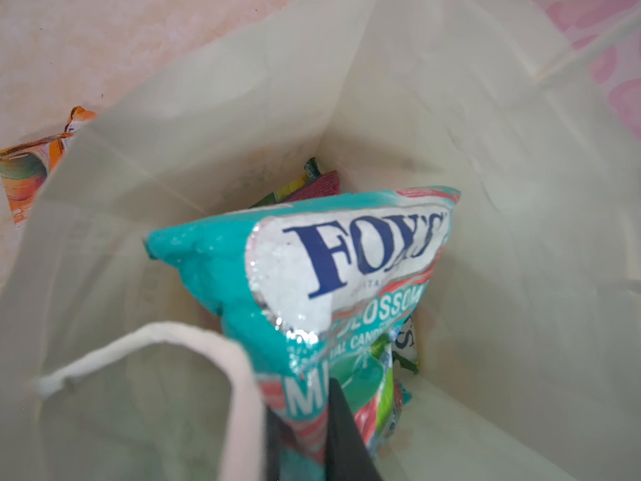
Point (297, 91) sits 12.3 centimetres from the camera.
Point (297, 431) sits 6.5 centimetres from the camera.
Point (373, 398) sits 11.4 centimetres from the camera.
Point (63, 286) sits 7.6 centimetres from the camera.
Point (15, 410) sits 6.5 centimetres from the camera.
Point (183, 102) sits 8.1 centimetres from the camera.
